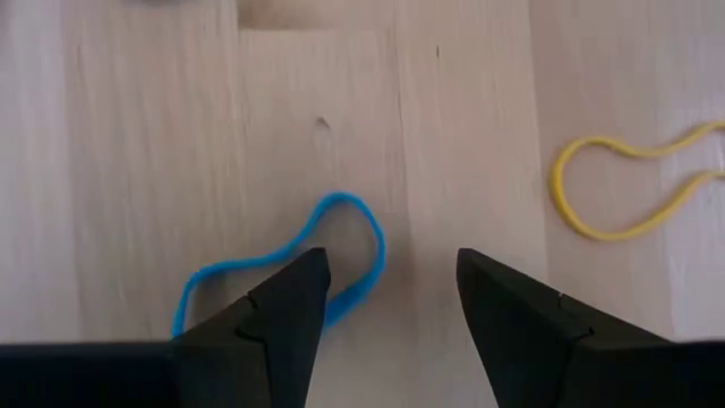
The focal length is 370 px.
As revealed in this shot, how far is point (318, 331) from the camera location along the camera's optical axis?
0.09 metres

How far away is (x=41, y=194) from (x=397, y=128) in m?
0.10

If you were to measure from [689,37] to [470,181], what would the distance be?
9.5cm

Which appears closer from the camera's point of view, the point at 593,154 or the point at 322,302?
the point at 322,302

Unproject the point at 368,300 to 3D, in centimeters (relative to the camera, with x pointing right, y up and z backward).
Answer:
(0.2, -2.9, -10.8)

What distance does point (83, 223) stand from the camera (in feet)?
0.31

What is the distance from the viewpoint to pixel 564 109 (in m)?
0.12

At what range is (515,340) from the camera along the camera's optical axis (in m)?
0.07

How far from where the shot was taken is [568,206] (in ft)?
0.39

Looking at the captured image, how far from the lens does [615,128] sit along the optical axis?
0.12 metres

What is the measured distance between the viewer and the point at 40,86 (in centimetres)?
9.3

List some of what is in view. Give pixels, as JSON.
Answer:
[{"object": "yellow band", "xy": [629, 187]}, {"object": "thin blue band", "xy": [297, 241]}]

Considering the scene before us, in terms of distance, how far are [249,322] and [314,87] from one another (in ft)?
0.22

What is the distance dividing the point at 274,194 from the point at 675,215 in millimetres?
135

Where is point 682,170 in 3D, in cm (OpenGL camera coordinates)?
(11.1, 1.0, -12.6)

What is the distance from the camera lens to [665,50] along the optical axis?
12.5 cm
